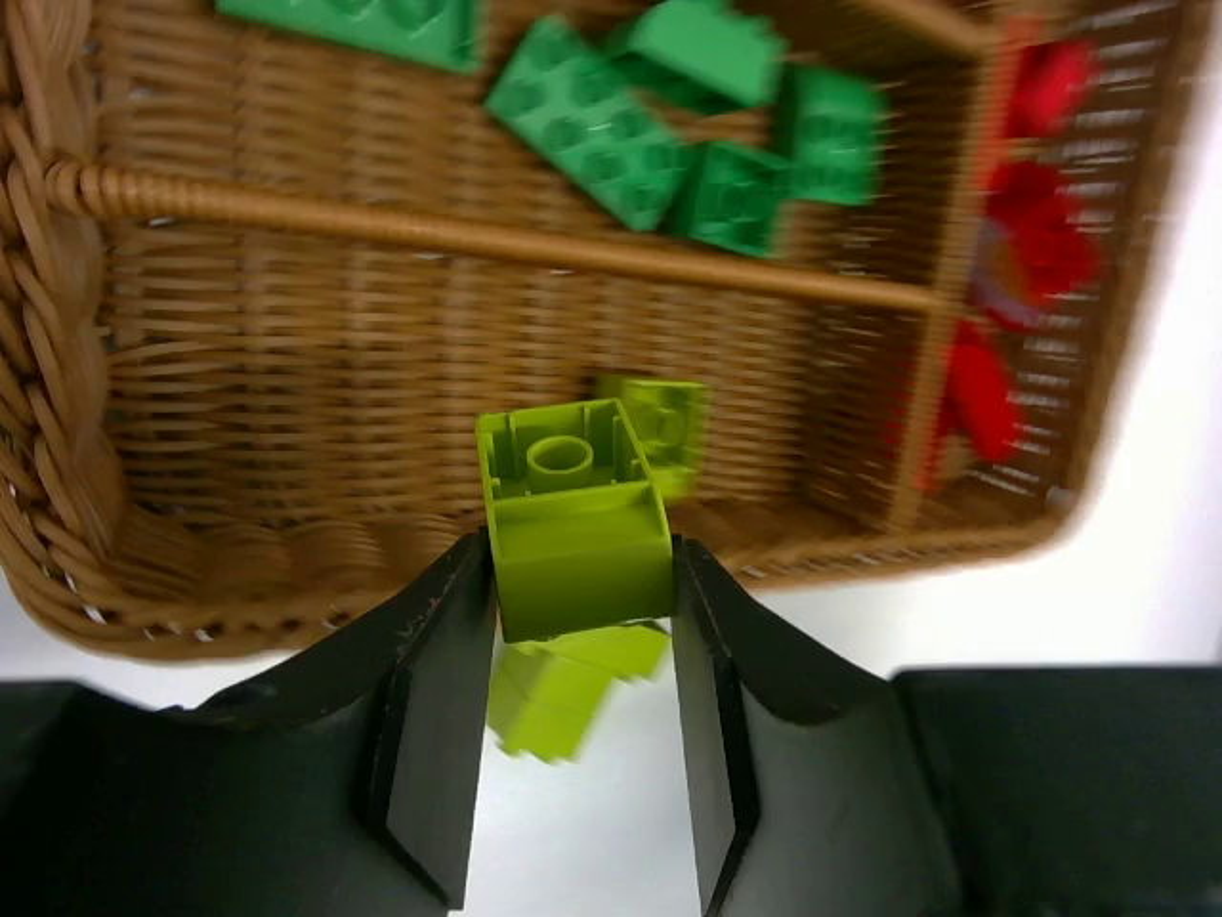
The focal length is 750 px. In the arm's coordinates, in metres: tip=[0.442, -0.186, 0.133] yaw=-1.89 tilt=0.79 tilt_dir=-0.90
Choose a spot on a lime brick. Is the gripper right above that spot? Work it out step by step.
Lime brick: pixel (575, 518)
Spot straight below the gripper: (584, 552)
Offset right in the picture ≈ -0.007 m
Offset up in the picture ≈ 0.011 m
Picture right, in the arm's axes = (cos(yaw), sin(yaw)) = (cos(-1.89), sin(-1.89)) = (-0.314, -0.949)
Picture up, in the arm's axes = (-sin(yaw), cos(yaw)) = (0.949, -0.314)
Move = offset right × picture right + offset up × picture up = -0.007 × (-0.314, -0.949) + 0.011 × (0.949, -0.314) = (0.013, 0.003) m
New position = tip + move = (0.442, -0.186) + (0.013, 0.003) = (0.455, -0.183) m
Distance to move = √(0.013² + 0.003²) = 0.013 m
Lined up (within 0.02 m)? 0.013 < 0.02, so yes
